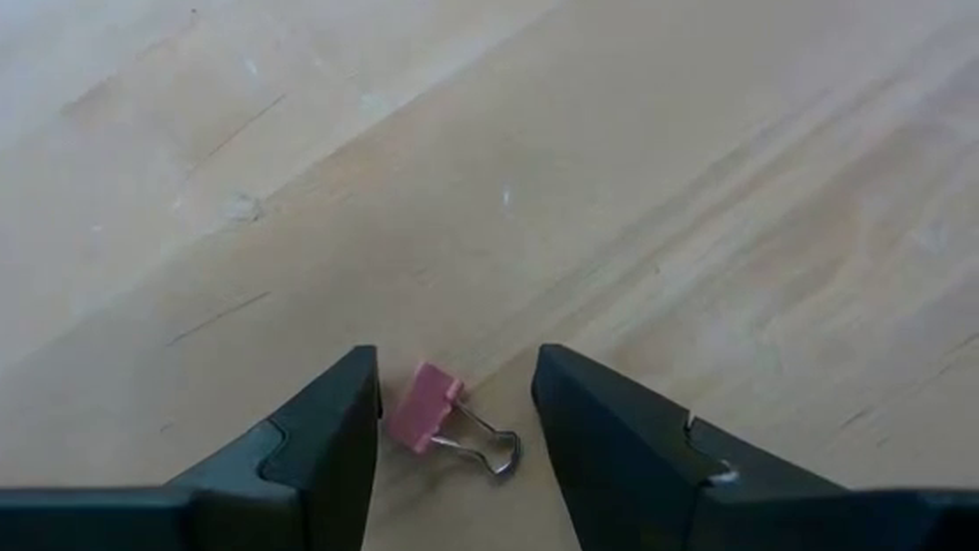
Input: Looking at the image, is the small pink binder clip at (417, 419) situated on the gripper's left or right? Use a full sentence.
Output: Compared with the jaws, the small pink binder clip at (417, 419) is off to the left.
